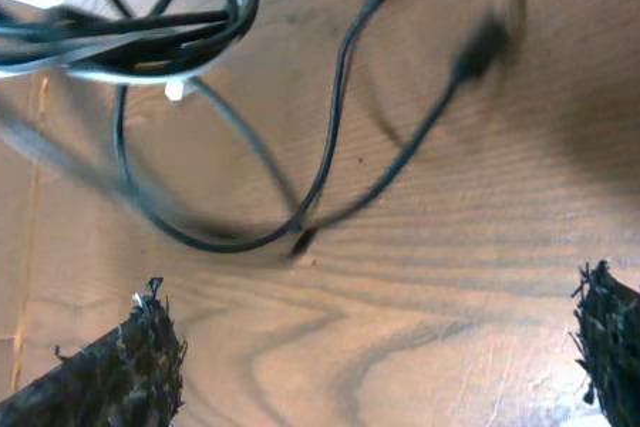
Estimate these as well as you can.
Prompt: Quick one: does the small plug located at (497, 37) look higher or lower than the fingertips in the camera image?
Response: higher

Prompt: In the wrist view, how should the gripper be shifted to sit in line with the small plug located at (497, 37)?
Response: 56 mm right and 40 mm up

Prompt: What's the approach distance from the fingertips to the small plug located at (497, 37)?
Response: 130 mm

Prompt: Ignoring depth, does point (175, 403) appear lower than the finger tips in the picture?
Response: yes

